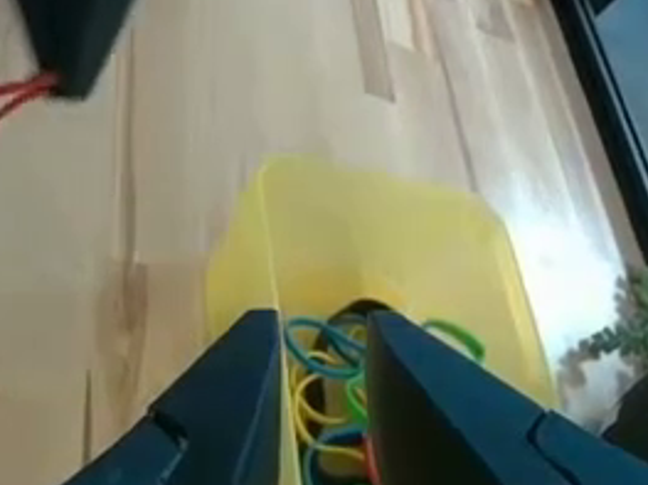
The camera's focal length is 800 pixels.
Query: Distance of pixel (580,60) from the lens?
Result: It's 24.6 inches away.
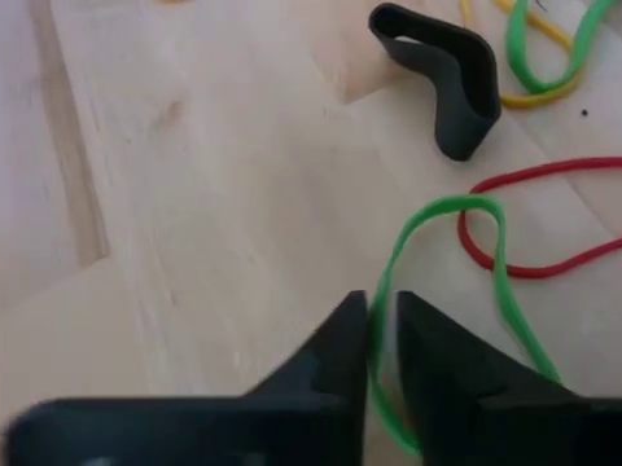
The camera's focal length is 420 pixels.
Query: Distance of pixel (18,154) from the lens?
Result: It's 6.4 inches away.
